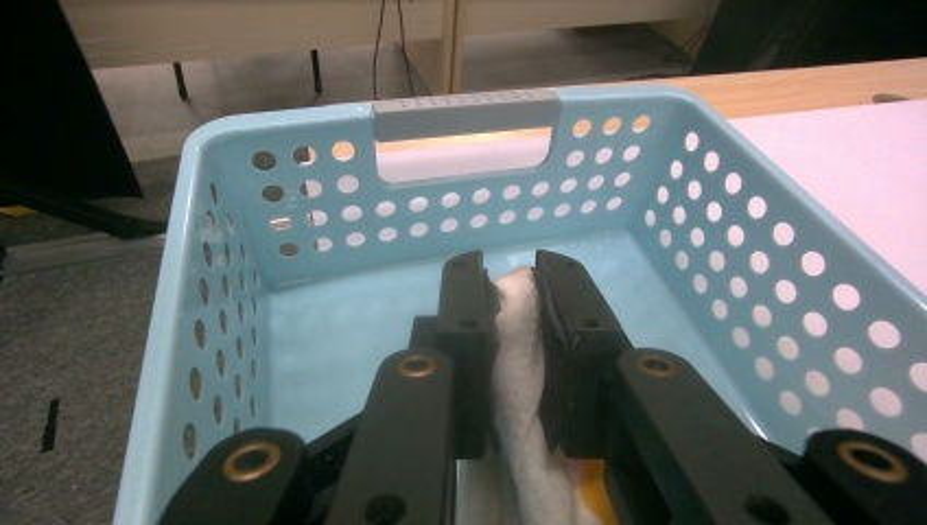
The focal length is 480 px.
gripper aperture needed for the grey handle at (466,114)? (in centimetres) about 1.6 cm
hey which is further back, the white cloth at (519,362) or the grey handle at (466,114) the grey handle
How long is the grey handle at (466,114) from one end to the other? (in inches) about 3.0 in
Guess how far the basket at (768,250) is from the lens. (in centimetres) about 18.2 cm
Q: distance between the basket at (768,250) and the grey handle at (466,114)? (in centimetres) about 13.0 cm
